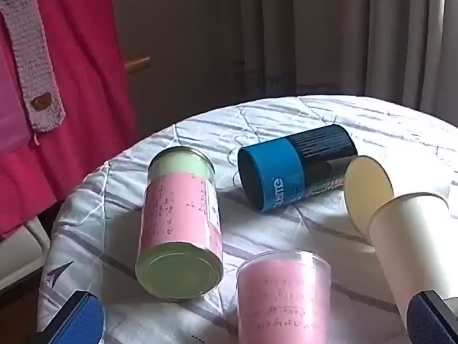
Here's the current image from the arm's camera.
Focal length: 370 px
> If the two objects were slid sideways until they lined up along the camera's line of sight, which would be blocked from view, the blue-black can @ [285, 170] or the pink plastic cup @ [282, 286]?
the blue-black can
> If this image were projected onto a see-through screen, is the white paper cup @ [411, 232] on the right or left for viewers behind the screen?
left
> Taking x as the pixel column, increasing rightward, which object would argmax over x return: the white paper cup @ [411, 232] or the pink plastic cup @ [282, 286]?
the white paper cup
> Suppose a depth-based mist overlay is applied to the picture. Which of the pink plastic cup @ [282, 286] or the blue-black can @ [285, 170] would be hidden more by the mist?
the blue-black can
